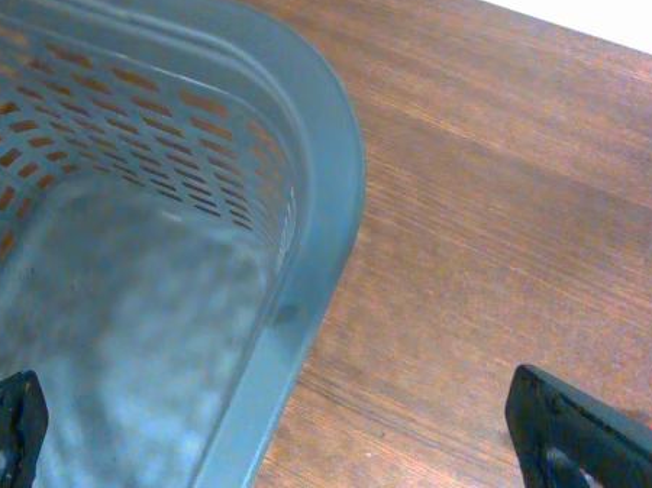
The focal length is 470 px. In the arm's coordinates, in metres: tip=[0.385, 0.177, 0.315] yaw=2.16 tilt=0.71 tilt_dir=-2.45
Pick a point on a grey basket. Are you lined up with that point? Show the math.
Grey basket: at (212, 83)
Where the gripper would land if lowered vertically: (287, 382)
Gap right in the image ≈ -0.030 m
Gap up in the image ≈ 0.105 m
Image right, in the arm's axes = (cos(yaw), sin(yaw)) = (cos(2.16), sin(2.16)) = (-0.556, 0.831)
Image up, in the arm's axes = (-sin(yaw), cos(yaw)) = (-0.831, -0.556)
Move = gap right * image right + gap up * image up = -0.030 * (-0.556, 0.831) + 0.105 * (-0.831, -0.556) = (-0.071, -0.083) m
Goal = tip + move = (0.385, 0.177) + (-0.071, -0.083) = (0.314, 0.094) m
Distance to move = sqrt((-0.071)^2 + (-0.083)^2) = 0.109 m
Lined up (within 0.02 m)? 0.109 >= 0.02, so no
